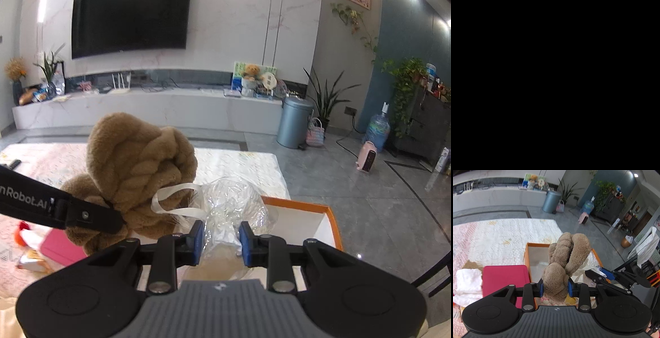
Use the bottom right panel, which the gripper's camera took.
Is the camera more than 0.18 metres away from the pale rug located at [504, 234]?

yes

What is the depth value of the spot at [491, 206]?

Depth: 1.18 metres.

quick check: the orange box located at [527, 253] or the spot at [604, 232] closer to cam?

It's the orange box located at [527, 253].

